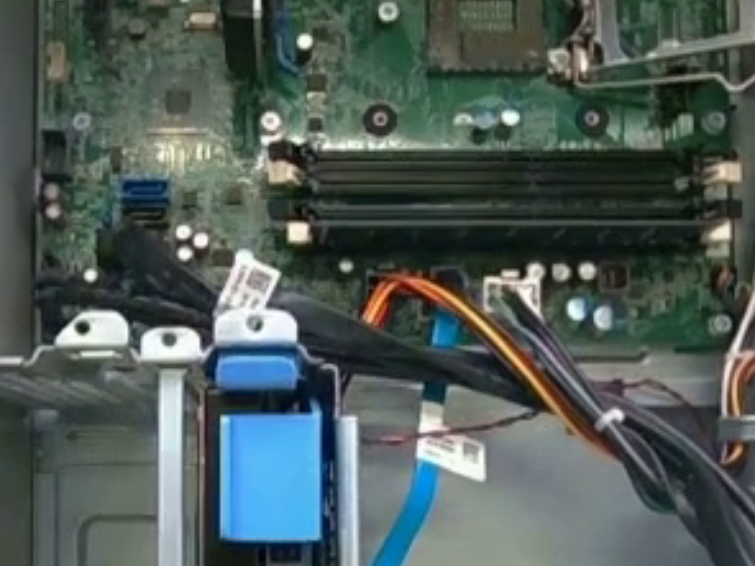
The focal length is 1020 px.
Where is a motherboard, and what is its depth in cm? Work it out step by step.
Pixel: (364, 37)
Edges: (44, 61), (722, 74)
Span in pixels = √((722 − 44)² + (74 − 61)²) = 678 px
True span ≈ 23.5 cm
Distance = focal length × true span / span in pixels = 1020 × 23.5 / 678 = 35.4 cm
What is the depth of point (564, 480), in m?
0.37
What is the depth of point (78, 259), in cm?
35.3
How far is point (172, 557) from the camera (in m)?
0.21
